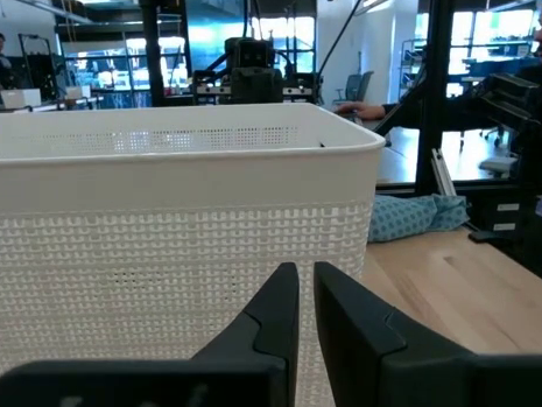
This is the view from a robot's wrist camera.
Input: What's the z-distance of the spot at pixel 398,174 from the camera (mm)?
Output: About 849 mm.
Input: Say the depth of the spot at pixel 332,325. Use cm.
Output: It's roughly 8.4 cm from the lens.
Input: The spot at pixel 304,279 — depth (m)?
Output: About 0.176 m from the camera.
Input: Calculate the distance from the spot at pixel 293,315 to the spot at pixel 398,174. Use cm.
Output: Straight line: 82.9 cm.
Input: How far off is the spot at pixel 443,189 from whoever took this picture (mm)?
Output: Around 698 mm.
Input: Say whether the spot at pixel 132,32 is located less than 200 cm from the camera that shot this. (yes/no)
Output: No.
